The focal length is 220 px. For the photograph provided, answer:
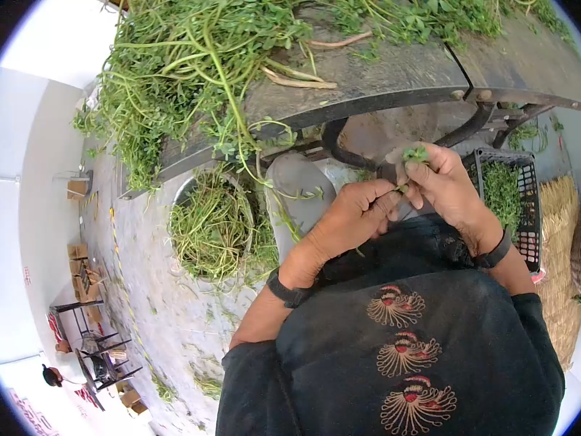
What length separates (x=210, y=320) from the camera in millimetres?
1205

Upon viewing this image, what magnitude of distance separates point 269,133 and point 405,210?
0.28 m

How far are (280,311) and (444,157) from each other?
27.1 cm

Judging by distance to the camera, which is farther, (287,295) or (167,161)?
(167,161)

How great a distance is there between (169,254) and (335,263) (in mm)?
1346

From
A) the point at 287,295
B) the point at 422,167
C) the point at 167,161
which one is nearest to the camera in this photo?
the point at 422,167

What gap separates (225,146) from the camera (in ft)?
0.95

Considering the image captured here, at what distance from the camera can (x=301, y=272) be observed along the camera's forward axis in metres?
0.26

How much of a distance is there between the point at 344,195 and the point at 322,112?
120mm

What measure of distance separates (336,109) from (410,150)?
0.11 m

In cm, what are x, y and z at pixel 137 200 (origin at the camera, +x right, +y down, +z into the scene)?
(-120.2, -14.3, 145.7)

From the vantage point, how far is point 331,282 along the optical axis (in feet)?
0.94

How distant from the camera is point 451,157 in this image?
0.634ft

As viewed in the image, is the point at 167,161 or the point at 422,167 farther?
the point at 167,161

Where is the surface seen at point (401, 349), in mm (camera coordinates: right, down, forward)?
(108, 130, 172)

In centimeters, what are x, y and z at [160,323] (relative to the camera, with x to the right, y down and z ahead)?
(-103.7, 82.2, 141.0)

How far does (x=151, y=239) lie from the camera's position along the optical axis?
1422 mm

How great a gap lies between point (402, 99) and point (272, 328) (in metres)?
0.35

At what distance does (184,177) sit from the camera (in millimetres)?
1320

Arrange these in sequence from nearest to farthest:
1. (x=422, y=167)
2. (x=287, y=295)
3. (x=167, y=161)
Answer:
(x=422, y=167) < (x=287, y=295) < (x=167, y=161)

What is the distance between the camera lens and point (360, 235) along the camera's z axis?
0.24m

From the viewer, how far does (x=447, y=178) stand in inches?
7.66
